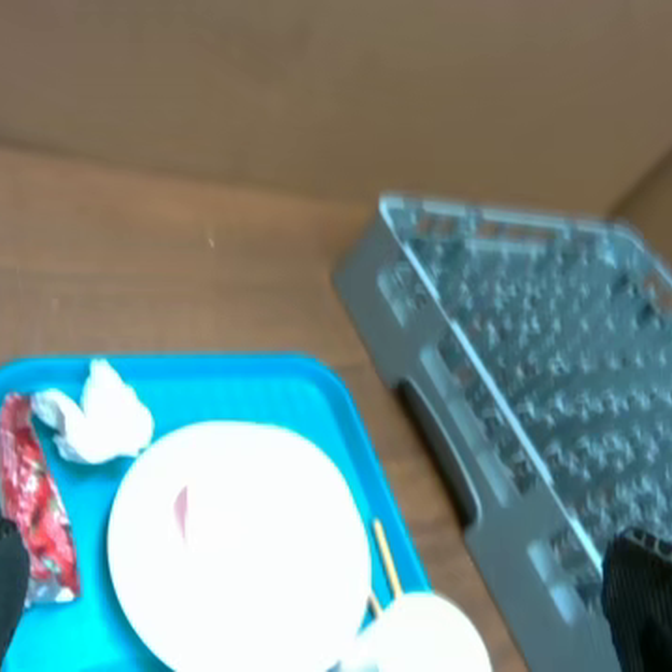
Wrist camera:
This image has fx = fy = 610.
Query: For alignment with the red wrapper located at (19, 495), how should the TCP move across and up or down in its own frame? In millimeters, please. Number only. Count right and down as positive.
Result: [-178, 172]
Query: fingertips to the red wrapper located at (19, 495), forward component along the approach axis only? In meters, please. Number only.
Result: 0.211
